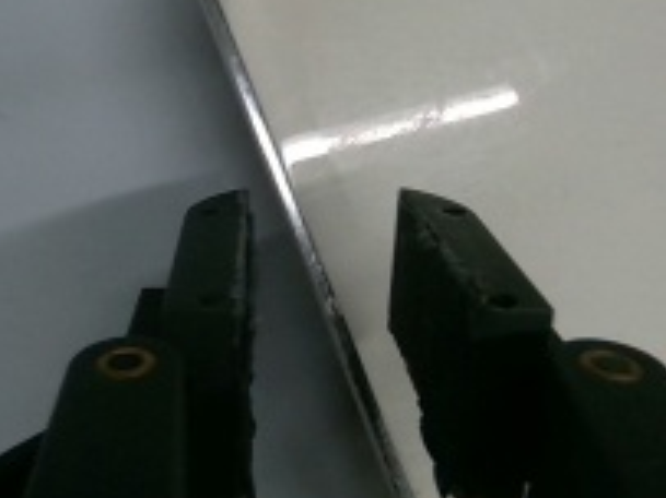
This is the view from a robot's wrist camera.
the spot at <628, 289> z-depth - 5.3 in
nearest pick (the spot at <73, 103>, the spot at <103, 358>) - the spot at <103, 358>
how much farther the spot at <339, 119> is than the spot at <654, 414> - 3.0 in
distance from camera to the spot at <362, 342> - 4.6 in
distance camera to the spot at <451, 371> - 3.2 in
